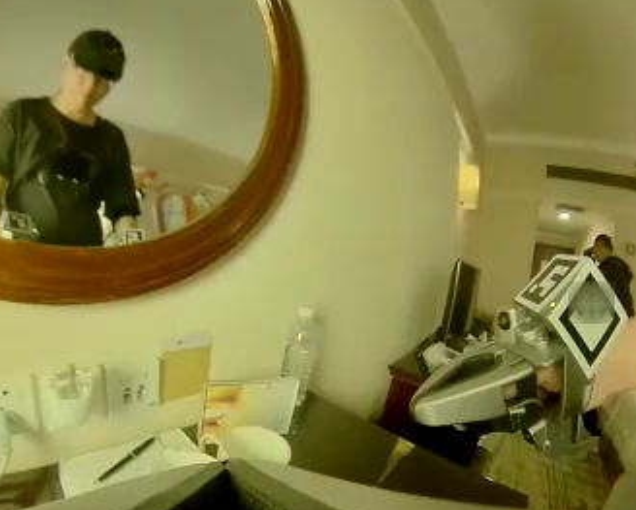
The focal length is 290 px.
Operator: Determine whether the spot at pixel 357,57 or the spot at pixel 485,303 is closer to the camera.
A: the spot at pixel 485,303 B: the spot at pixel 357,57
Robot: B
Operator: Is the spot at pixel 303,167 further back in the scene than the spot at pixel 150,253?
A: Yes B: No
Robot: A
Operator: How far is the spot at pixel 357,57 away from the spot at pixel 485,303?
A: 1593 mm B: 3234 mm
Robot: B
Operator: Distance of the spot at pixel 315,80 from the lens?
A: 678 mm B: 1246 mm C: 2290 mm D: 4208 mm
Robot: A
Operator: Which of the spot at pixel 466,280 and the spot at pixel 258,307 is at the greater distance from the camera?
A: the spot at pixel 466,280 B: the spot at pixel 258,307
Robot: A
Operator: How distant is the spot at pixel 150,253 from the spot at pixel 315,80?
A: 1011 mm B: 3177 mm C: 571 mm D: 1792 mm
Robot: C
